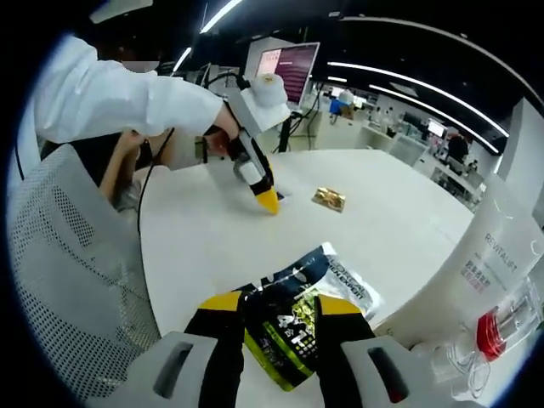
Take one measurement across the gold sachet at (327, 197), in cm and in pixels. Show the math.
Actual size ≈ 6.4 cm
Opposite edges: (315, 192), (344, 205)
Size in the image = √((344 - 315)² + (205 - 192)²) = 32 px
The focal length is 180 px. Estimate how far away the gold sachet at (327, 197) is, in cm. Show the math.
Distance = focal length · actual size / size in the image = 180 · 6.4 / 32 = 36.0 cm
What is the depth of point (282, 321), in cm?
15.4
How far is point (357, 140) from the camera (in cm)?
225.0
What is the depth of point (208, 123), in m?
0.197
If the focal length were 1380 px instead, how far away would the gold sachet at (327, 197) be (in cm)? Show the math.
Distance = focal length · actual size / size in the image = 1380 · 6.4 / 32 = 276.0 cm
